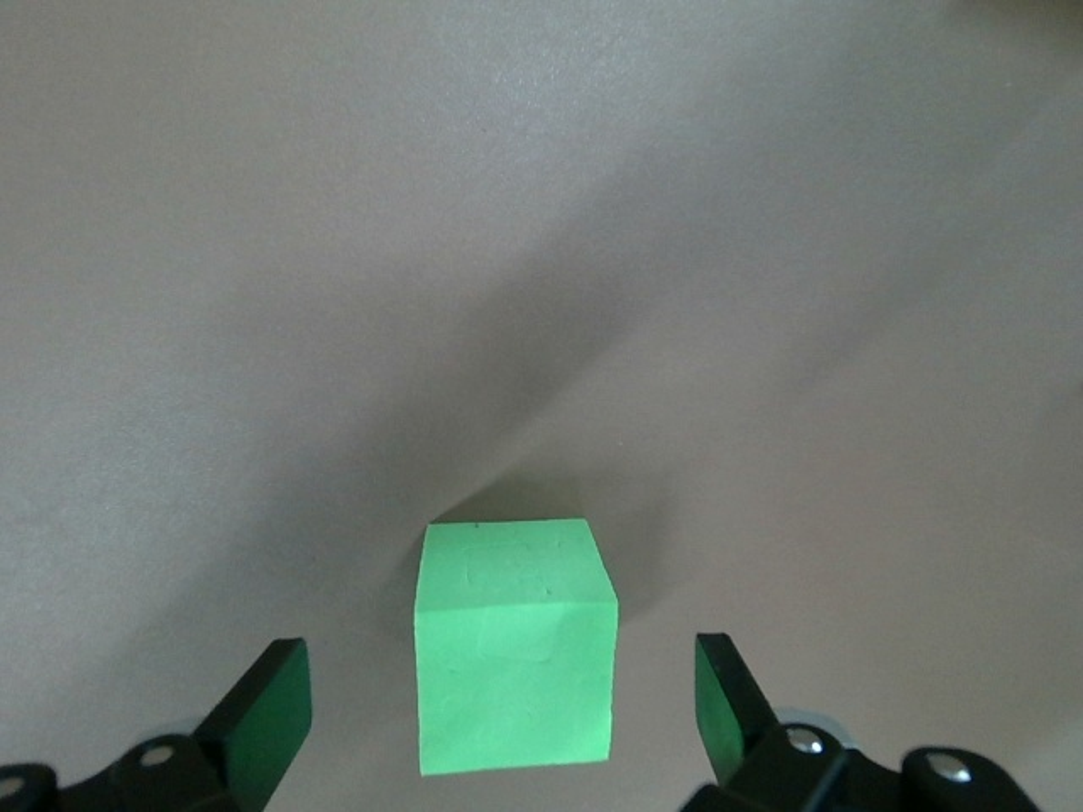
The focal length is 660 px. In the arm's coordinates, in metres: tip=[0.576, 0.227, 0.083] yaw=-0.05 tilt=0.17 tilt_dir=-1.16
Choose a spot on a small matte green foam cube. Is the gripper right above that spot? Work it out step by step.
Small matte green foam cube: at (516, 599)
Spot straight below the gripper: (496, 506)
Gap right in the image ≈ 0.005 m
Gap up in the image ≈ -0.007 m
Image right, in the arm's axes = (cos(yaw), sin(yaw)) = (cos(-0.05), sin(-0.05)) = (0.999, -0.050)
Image up, in the arm's axes = (-sin(yaw), cos(yaw)) = (0.050, 0.999)
Move = gap right × image right + gap up × image up = 0.005 × (0.999, -0.050) + (-0.007) × (0.050, 0.999) = (0.005, -0.007) m
New position = tip + move = (0.576, 0.227) + (0.005, -0.007) = (0.581, 0.220) m
Distance to move = √(0.005² + (-0.007)²) = 0.009 m
Lined up (within 0.02 m)? 0.009 < 0.02, so yes
